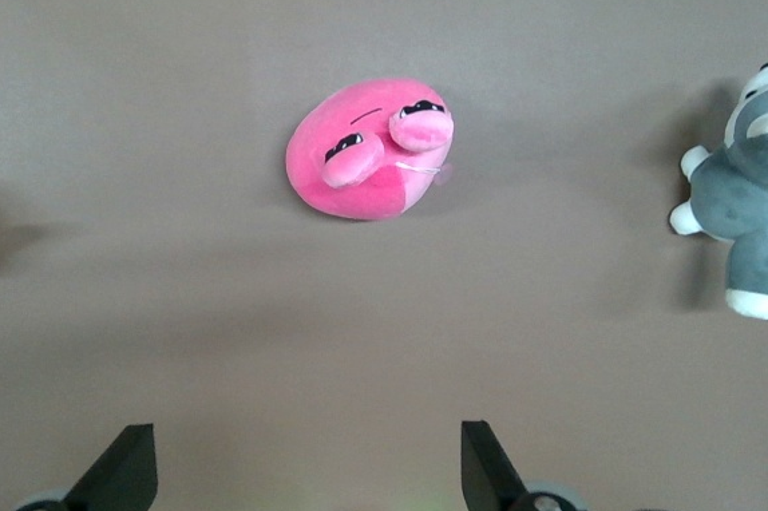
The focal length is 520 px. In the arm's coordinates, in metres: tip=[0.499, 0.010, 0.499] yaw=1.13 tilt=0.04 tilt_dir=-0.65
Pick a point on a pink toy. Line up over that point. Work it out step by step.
Pink toy: pixel (364, 155)
Where the gripper would land: (334, 225)
Error right in the picture ≈ 0.031 m
Error up in the picture ≈ 0.087 m
Picture right, in the arm's axes = (cos(yaw), sin(yaw)) = (cos(1.13), sin(1.13)) = (0.427, 0.904)
Picture up, in the arm's axes = (-sin(yaw), cos(yaw)) = (-0.904, 0.427)
Move = error right * picture right + error up * picture up = 0.031 * (0.427, 0.904) + 0.087 * (-0.904, 0.427) = (-0.065, 0.065) m
Goal = tip + move = (0.499, 0.010) + (-0.065, 0.065) = (0.434, 0.075) m
Length of the move = sqrt((-0.065)^2 + 0.065^2) = 0.092 m
Already lined up (within 0.02 m)? 0.092 >= 0.02, so no
